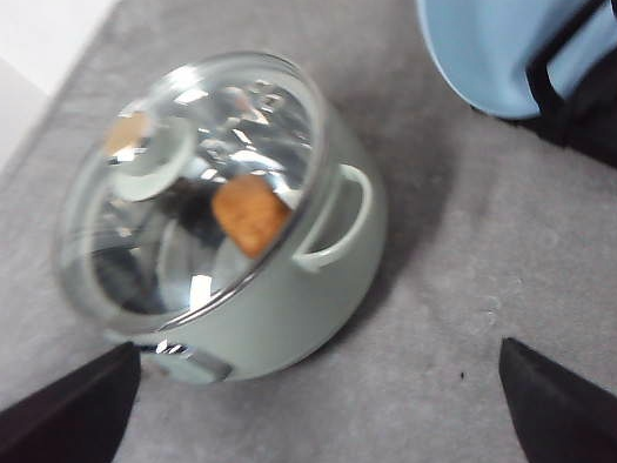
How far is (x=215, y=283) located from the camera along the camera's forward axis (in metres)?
0.484

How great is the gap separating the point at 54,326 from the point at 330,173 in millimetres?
420

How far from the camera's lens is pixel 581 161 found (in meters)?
0.401

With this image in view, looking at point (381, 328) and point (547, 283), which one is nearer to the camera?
point (547, 283)

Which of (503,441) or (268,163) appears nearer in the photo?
(503,441)

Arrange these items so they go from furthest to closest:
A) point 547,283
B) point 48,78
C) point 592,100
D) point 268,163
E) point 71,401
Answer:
point 48,78 → point 268,163 → point 592,100 → point 547,283 → point 71,401

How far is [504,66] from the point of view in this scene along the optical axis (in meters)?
0.406

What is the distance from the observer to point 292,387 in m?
0.425

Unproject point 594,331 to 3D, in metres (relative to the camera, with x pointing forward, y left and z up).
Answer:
(0.341, -0.184, -0.065)

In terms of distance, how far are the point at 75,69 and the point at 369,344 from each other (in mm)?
739

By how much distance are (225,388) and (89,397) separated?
0.371 m

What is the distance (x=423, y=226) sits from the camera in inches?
17.24

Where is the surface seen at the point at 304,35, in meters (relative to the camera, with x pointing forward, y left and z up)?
(0.641, 0.004, 0.236)

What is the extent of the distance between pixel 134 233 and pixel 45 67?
3.701 feet

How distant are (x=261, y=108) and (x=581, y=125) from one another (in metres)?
0.247

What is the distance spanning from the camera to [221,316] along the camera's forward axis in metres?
0.333

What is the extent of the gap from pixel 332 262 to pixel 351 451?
13.9cm

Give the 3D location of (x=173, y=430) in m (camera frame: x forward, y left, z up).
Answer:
(0.461, 0.116, -0.171)

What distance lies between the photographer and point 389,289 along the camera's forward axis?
0.425 m

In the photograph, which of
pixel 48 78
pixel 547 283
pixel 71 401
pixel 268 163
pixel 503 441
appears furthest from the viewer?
pixel 48 78

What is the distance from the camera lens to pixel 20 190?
0.786 m

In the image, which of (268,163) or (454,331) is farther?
(268,163)

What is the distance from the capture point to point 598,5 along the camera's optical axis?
14.92 inches
